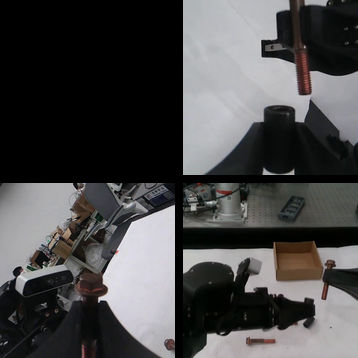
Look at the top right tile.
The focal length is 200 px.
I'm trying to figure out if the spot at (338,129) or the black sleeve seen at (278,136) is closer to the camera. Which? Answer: The black sleeve seen at (278,136) is the nearer one.
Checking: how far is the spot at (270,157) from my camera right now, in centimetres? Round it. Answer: 11 centimetres, roughly.
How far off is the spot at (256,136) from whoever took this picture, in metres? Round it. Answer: Looks like 0.10 metres.
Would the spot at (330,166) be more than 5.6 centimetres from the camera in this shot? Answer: Yes.
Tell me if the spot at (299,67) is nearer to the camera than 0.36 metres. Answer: Yes.
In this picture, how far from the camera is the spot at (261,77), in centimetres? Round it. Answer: Close to 54 centimetres.
